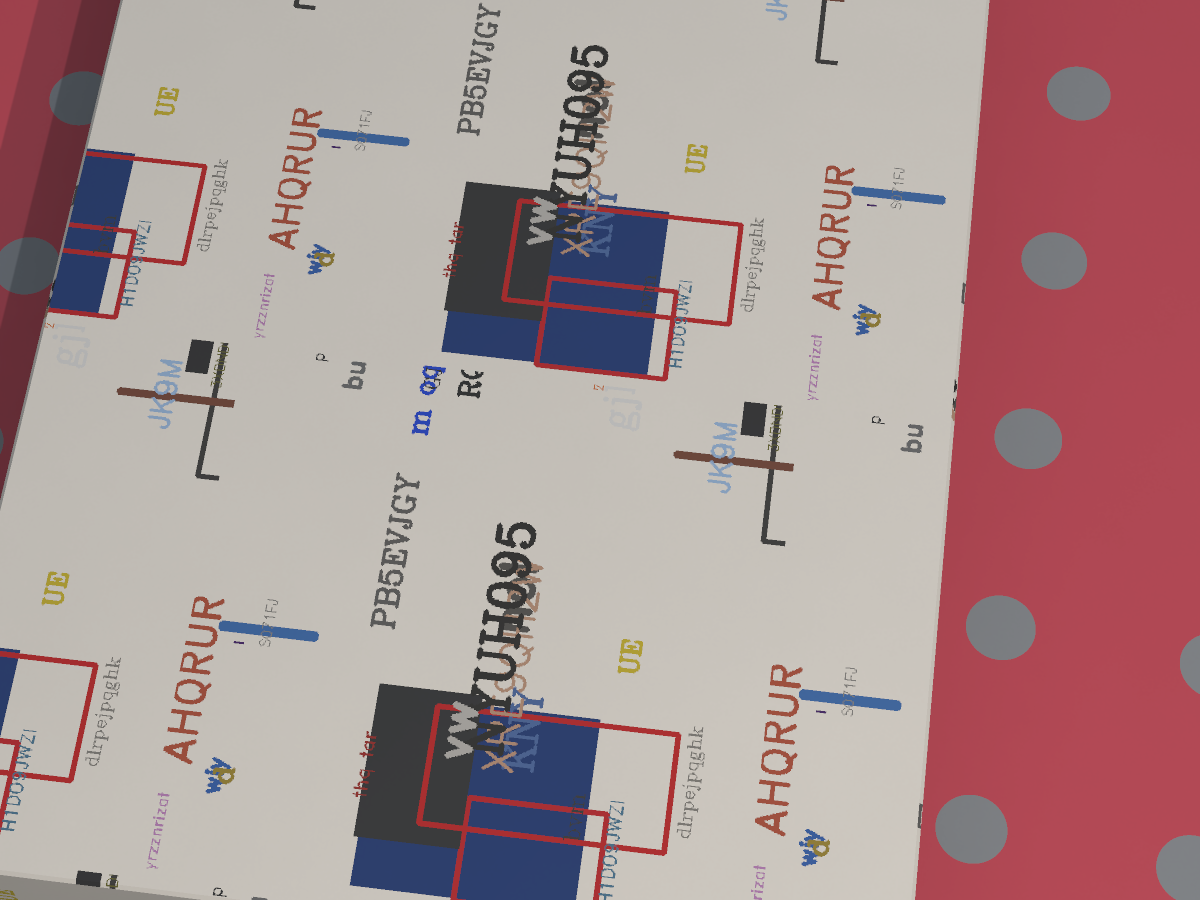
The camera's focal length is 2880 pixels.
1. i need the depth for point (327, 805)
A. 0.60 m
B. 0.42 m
A. 0.60 m
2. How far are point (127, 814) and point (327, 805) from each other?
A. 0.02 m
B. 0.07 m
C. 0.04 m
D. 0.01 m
C. 0.04 m
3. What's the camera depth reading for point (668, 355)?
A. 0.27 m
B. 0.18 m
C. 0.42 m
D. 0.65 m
D. 0.65 m
